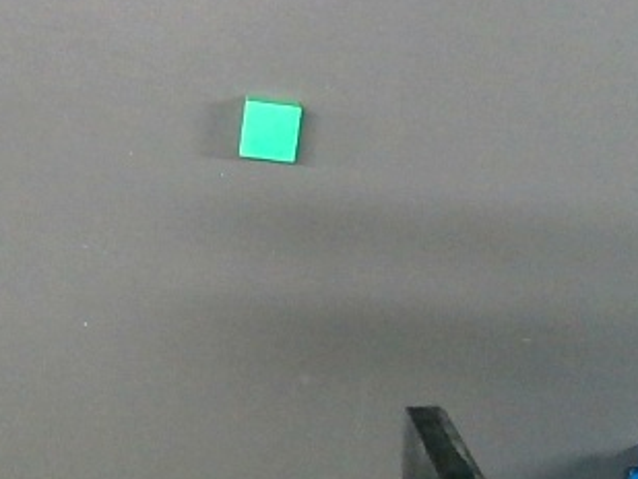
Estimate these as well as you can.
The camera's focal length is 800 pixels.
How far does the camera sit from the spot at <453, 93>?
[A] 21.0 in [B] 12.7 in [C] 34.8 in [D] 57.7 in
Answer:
[A] 21.0 in
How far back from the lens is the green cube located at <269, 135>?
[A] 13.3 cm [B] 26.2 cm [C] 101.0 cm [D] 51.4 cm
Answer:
[D] 51.4 cm
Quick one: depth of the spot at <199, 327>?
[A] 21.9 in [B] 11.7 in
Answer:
[A] 21.9 in
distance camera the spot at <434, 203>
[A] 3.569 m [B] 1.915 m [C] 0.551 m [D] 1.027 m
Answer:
[C] 0.551 m
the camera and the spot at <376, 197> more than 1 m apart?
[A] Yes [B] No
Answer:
[B] No
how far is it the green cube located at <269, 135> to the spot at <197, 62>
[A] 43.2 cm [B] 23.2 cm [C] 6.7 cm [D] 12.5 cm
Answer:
[C] 6.7 cm
